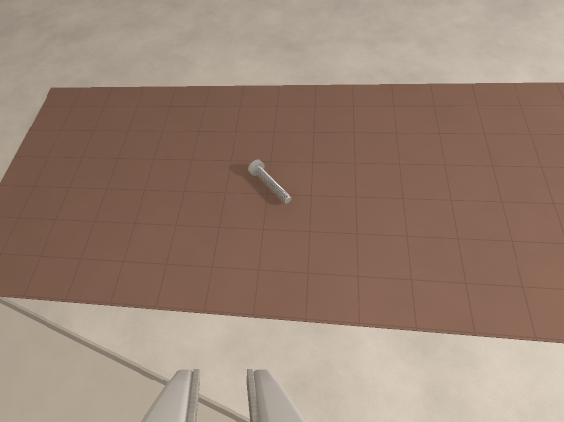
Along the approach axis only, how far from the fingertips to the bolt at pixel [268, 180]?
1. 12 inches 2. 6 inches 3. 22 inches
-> 1
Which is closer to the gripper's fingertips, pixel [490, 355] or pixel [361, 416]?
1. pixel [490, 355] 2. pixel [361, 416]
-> 2
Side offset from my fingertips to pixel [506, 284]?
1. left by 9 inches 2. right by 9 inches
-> 2
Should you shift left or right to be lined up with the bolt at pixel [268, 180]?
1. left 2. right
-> 2
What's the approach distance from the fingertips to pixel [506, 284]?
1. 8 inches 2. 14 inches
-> 1
